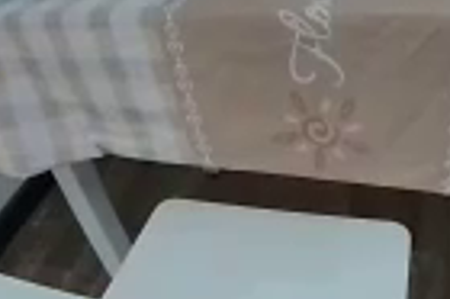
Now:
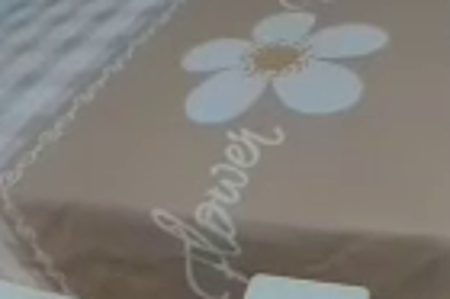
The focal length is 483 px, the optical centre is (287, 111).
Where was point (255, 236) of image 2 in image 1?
[342, 21]
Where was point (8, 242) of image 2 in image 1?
[156, 63]
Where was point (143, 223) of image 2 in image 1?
[272, 21]
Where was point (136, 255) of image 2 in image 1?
[259, 50]
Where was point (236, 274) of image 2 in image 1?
[324, 54]
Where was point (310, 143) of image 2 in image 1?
out of view
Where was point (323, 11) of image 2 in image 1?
out of view
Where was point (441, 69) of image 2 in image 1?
out of view
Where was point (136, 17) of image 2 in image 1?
out of view
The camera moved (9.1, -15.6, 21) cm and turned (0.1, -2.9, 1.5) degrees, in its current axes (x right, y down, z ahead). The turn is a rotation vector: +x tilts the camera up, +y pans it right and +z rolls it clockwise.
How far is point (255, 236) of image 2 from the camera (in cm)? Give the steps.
In image 1: (342, 21)
Lens distortion: small
Corrected for the turn = (342, 21) rotated by (-0.1, 2.9, -1.5) degrees = (365, 20)
Disparity in y = 20 - 236 = -216 px
Pixels from centre = 20 - 111 = -91 px
Depth = (focal length × move down - pixels from centre × move ahead) / disparity = (483 × (-15.6) - (-91) × 21) / (-216) = (-7534.8 - (-1911)) / (-216) = -5623.8 / (-216) = 26.0 cm
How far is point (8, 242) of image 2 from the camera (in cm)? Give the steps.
In image 1: (156, 63)
Lens distortion: too large to triangulate
Estimated depth ≈ 34.6 cm
